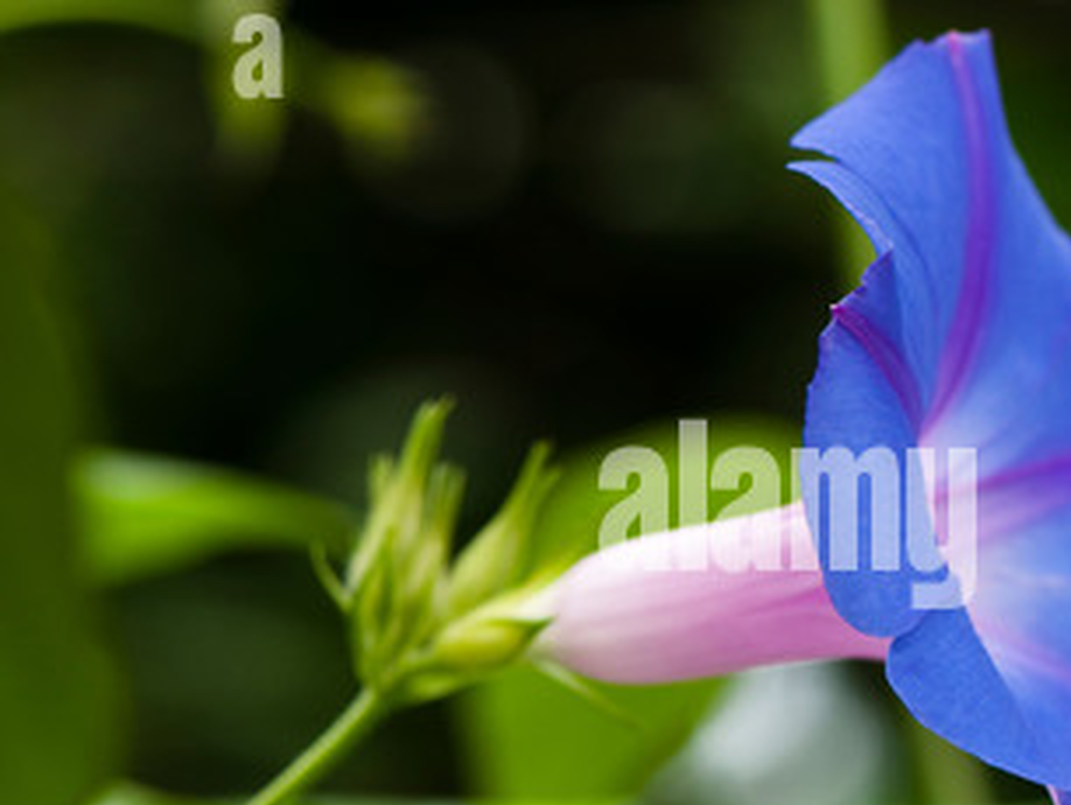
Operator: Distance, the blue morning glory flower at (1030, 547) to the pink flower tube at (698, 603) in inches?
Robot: ~1.6 inches
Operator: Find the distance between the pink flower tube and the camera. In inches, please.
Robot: ~10.2 inches
